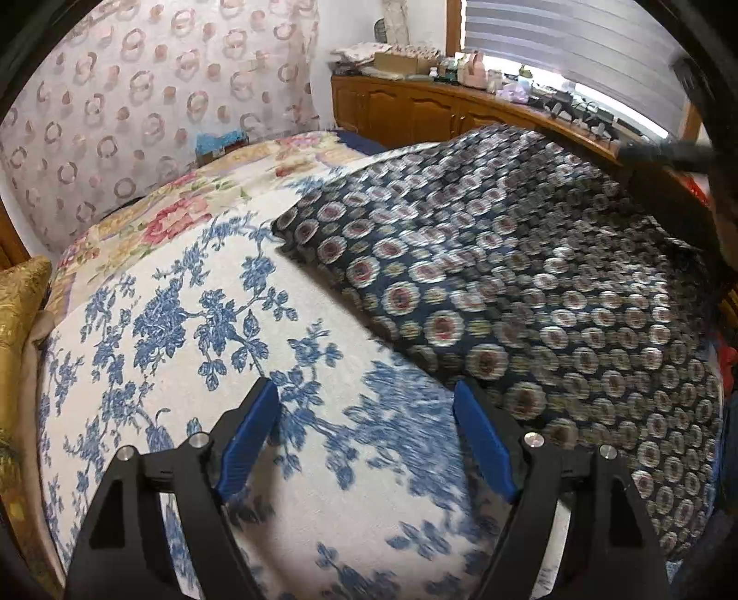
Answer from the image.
1. Quick check: how far is pixel <249, 492> from pixel <302, 129> in inches? Tell me briefly.
Around 81.9 in.
2. Along the viewing direction, how far away is pixel <143, 194> in inches? Answer in a sentence.
I'd say 49.5 in.
3. How far back from pixel <249, 492> is pixel <186, 321> along the optical axis in inches? Answer in a sentence.
My estimate is 2.3 in.
4. Looking at this photo, what's the depth of pixel <300, 81> in inches? Tell me briefly.
Approximately 55.0 in.
5. camera to pixel <260, 467> distance pls
I need it in inches. Tell me briefly.
Close to 4.1 in.
6. Work out how far pixel <302, 129> is from the camera's viewpoint. I need it in inches. Tell me briefly.
Roughly 65.4 in from the viewpoint.
